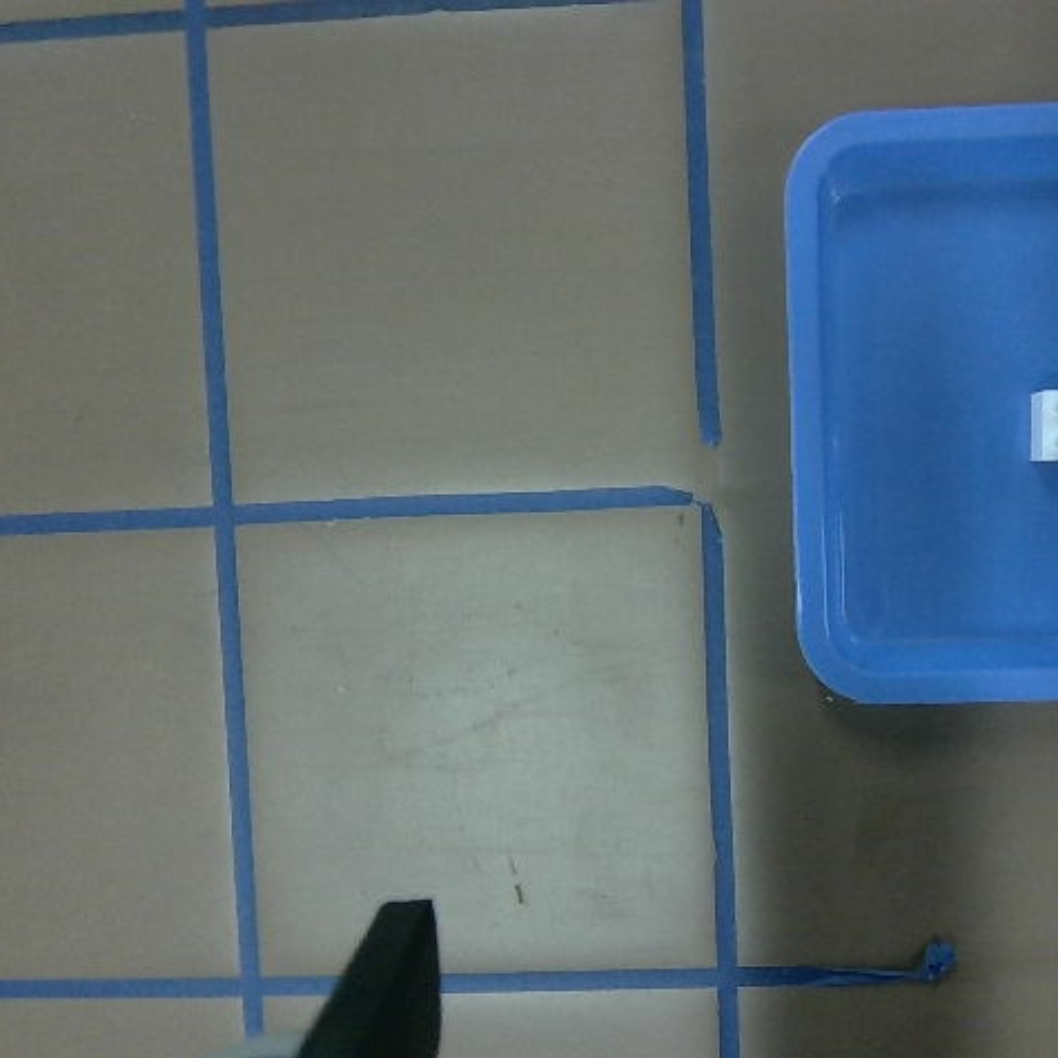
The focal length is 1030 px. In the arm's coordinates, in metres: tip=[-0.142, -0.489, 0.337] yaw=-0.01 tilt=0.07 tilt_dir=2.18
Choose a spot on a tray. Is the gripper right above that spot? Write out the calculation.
Tray: pixel (987, 257)
Where the gripper would land: (734, 622)
Offset right in the picture ≈ 0.120 m
Offset up in the picture ≈ 0.174 m
Picture right, in the arm's axes = (cos(yaw), sin(yaw)) = (cos(-0.01), sin(-0.01)) = (1.000, -0.010)
Picture up, in the arm's axes = (-sin(yaw), cos(yaw)) = (0.010, 1.000)
Move = offset right * picture right + offset up * picture up = 0.120 * (1.000, -0.010) + 0.174 * (0.010, 1.000) = (0.122, 0.173) m
Goal = tip + move = (-0.142, -0.489) + (0.122, 0.173) = (-0.020, -0.316) m
Length of the move = sqrt(0.122^2 + 0.173^2) = 0.212 m
Lined up (within 0.02 m)? 0.212 >= 0.02, so no
